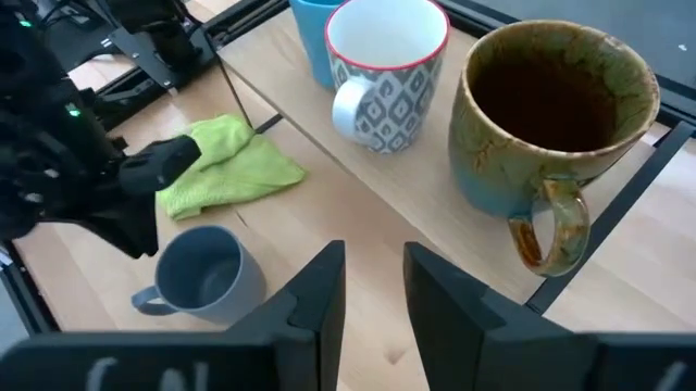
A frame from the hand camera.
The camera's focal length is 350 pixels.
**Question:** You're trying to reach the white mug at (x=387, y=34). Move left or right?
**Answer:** right

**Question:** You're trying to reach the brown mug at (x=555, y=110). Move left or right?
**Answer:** right

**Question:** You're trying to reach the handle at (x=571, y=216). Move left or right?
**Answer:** right

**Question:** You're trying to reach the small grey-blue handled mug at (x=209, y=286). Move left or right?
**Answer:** left

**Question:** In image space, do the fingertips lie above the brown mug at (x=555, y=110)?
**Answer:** no

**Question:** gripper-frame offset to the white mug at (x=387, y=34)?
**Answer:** right: 16 mm, up: 74 mm, forward: 158 mm

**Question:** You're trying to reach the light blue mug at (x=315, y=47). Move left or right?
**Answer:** left

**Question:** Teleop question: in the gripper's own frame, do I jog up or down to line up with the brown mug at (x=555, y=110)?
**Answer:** up

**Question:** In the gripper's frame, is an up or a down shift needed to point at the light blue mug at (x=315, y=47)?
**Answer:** up

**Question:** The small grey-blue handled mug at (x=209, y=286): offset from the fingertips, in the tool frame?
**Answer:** left: 173 mm, down: 191 mm, forward: 254 mm

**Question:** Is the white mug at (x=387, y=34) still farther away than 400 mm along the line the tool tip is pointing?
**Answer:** no

